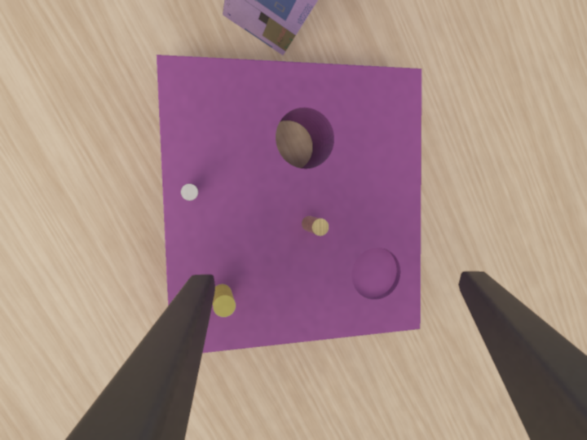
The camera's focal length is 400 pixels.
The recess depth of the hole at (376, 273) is 0.3 cm.
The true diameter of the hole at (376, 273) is 2.1 cm.
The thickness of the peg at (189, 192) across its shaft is 0.5 cm.
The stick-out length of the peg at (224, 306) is 1.6 cm.
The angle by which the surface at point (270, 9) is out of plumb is 0 degrees.
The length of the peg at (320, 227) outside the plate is 1.5 cm.
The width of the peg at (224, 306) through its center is 0.7 cm.
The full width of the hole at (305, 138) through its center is 2.3 cm.
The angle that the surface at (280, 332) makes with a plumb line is 90 degrees.
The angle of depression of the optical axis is 76 degrees.
